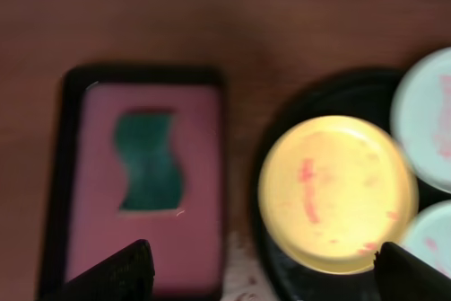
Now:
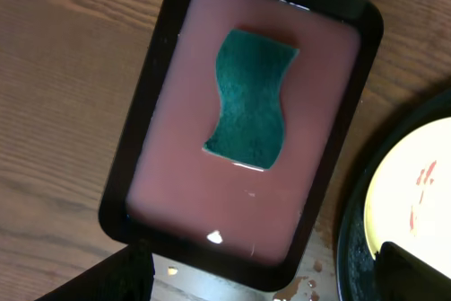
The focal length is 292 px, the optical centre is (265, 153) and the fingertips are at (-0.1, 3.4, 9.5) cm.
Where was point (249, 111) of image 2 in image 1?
[148, 170]
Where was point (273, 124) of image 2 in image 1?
[170, 173]
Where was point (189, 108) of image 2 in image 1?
[103, 184]
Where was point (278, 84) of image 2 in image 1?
[164, 144]
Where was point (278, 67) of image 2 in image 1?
[161, 132]
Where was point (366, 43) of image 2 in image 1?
[223, 94]
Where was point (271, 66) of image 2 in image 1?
[155, 132]
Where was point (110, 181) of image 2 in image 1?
[45, 266]
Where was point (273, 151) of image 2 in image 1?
[175, 193]
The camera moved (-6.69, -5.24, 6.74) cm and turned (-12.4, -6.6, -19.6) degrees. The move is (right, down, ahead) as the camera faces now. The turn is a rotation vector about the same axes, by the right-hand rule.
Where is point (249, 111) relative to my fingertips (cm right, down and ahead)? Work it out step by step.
Match in image 1: (148, 170)
Lens distortion: small
Without the rotation = (148, 170) rotated by (12.4, 6.6, 19.6) degrees = (194, 74)
Shift in x = 194 - 249 = -55 px
Pixels from centre = 194 - 265 = -71 px
Depth = (focal length × move right - pixels from centre × move ahead) / shift = (292 × (-6.69) - (-71) × 6.74) / (-55) = (-1953.48 - (-478.54)) / (-55) = -1474.94 / (-55) = 26.8 cm
Right of the camera = (x - centre x) × depth / focal length = (249 - 265) × 26.8 / 292 = -1.5 cm
Down from the camera = (y - centre y) × depth / focal length = (111 - 153) × 26.8 / 292 = -3.9 cm
Offset = (right, down, depth) - fingertips = (-1.5, -3.9, 26.8) - (-0.1, 3.4, 9.5) = (-1.4, -7.3, 17.3) cm
Would the fingertips close on that exact spot? no
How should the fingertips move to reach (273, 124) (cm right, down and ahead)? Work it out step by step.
Match in image 1: (170, 173)
Lens distortion: small
Without the rotation = (170, 173) rotated by (12.4, 6.6, 19.6) degrees = (214, 84)
Shift in x = 214 - 273 = -59 px
Pixels from centre = 214 - 265 = -51 px
Depth = (focal length × move right - pixels from centre × move ahead) / shift = (292 × (-6.69) - (-51) × 6.74) / (-59) = (-1953.48 - (-343.74)) / (-59) = -1609.74 / (-59) = 27.3 cm
Right of the camera = (x - centre x) × depth / focal length = (273 - 265) × 27.3 / 292 = 0.7 cm
Down from the camera = (y - centre y) × depth / focal length = (124 - 153) × 27.3 / 292 = -2.7 cm
Offset = (right, down, depth) - fingertips = (0.7, -2.7, 27.3) - (-0.1, 3.4, 9.5) = (0.8, -6.1, 17.8) cm
Would the fingertips close on that exact spot? no
